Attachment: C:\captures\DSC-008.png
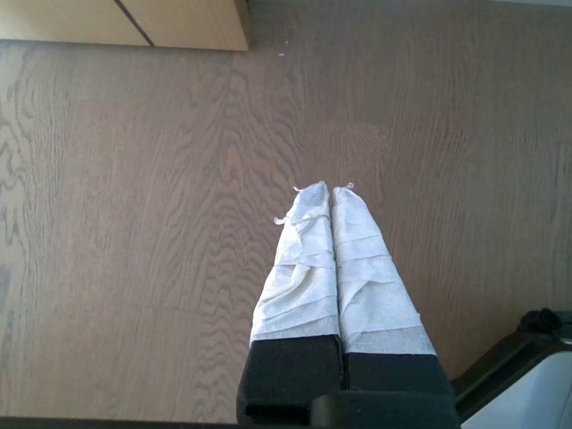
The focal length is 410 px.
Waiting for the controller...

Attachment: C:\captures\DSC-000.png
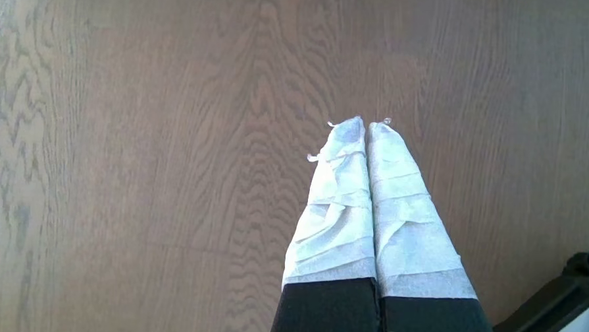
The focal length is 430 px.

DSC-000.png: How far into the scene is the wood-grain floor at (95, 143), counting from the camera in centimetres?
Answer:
70.9 cm
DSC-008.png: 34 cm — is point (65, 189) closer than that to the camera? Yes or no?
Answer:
no
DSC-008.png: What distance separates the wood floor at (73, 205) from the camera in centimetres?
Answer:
69.3 cm
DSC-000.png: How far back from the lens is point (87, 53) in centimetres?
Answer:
71.6 cm
